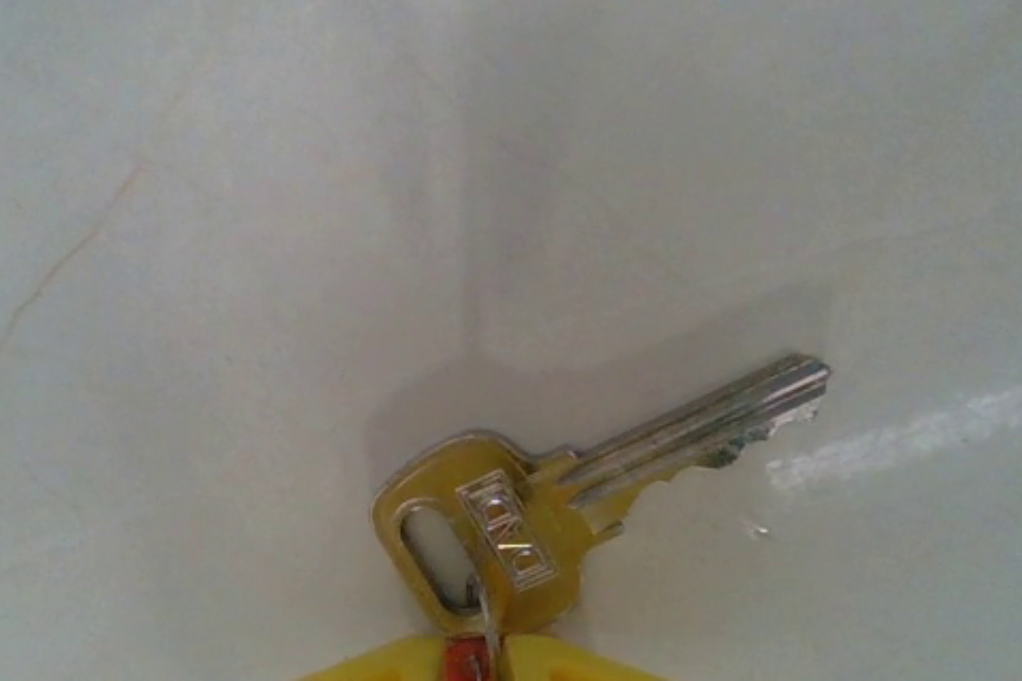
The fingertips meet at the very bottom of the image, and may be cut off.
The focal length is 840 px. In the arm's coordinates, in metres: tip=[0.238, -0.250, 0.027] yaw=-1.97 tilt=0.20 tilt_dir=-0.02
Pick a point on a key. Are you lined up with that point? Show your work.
Key: pixel (599, 484)
Spot straight below the gripper: (479, 636)
Error right in the image ~ 0.013 m
Error up in the image ~ 0.020 m
Image right, in the arm's axes = (cos(yaw), sin(yaw)) = (cos(-1.97), sin(-1.97)) = (-0.389, -0.921)
Image up, in the arm's axes = (-sin(yaw), cos(yaw)) = (0.921, -0.389)
Move = error right * image right + error up * image up = 0.013 * (-0.389, -0.921) + 0.020 * (0.921, -0.389) = (0.013, -0.020) m
New position = tip + move = (0.238, -0.250) + (0.013, -0.020) = (0.251, -0.270) m
Distance to move = sqrt(0.013**2 + (-0.020)**2) = 0.024 m
Lined up (within 0.02 m)? 0.024 >= 0.02, so no
